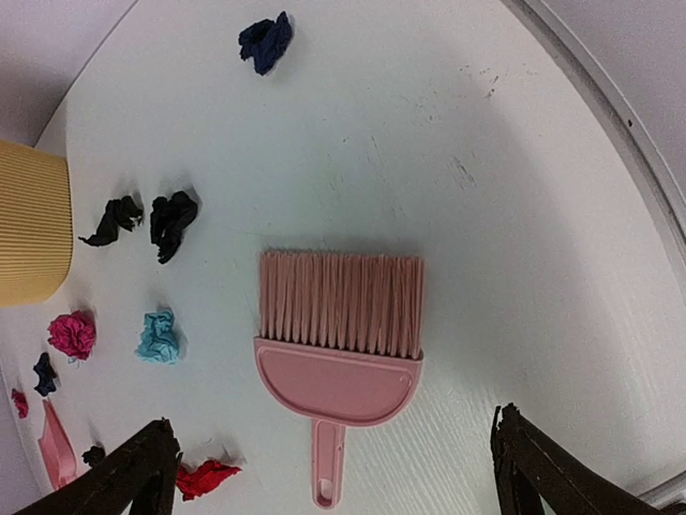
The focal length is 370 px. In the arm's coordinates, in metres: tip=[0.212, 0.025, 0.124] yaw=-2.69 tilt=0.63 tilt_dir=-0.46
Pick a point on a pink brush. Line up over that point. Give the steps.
Pink brush: pixel (351, 308)
Going straight down, the gripper lands at: (422, 349)
Gap right in the picture: about -0.046 m
Gap up in the picture: about 0.024 m
Picture right, in the arm's axes = (cos(yaw), sin(yaw)) = (cos(-2.69), sin(-2.69)) = (-0.900, -0.436)
Picture up, in the arm's axes = (-sin(yaw), cos(yaw)) = (0.436, -0.900)
Move = gap right * picture right + gap up * picture up = -0.046 * (-0.900, -0.436) + 0.024 * (0.436, -0.900) = (0.052, -0.002) m
New position = tip + move = (0.212, 0.025) + (0.052, -0.002) = (0.264, 0.023) m
Length of the move = sqrt(0.052^2 + (-0.002)^2) = 0.052 m
Already lined up (within 0.02 m)? 0.052 >= 0.02, so no
